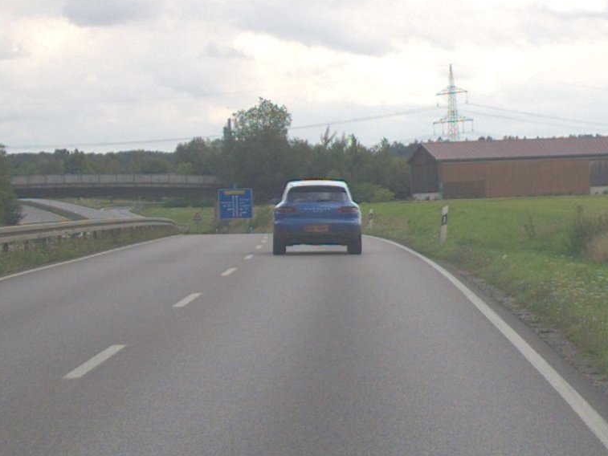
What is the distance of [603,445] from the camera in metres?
15.2

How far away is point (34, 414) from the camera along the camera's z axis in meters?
17.4

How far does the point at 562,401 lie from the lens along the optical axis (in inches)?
717

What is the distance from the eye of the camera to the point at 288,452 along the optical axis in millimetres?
14837

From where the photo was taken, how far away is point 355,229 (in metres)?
58.2
